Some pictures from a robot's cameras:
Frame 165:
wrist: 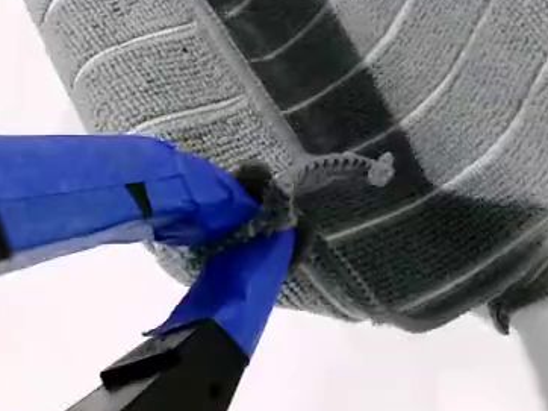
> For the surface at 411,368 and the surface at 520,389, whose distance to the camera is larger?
The surface at 411,368
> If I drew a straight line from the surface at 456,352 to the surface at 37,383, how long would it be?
38.7 cm
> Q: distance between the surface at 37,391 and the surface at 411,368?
36.8 cm
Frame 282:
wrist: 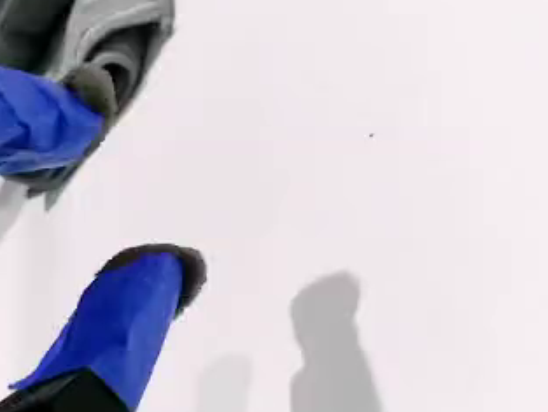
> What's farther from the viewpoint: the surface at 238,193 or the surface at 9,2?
The surface at 9,2
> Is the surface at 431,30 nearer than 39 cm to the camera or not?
Yep
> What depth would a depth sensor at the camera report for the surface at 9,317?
32.2 cm
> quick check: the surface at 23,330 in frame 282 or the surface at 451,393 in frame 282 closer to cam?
The surface at 451,393 in frame 282
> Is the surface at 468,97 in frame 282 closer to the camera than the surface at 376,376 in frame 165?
Yep
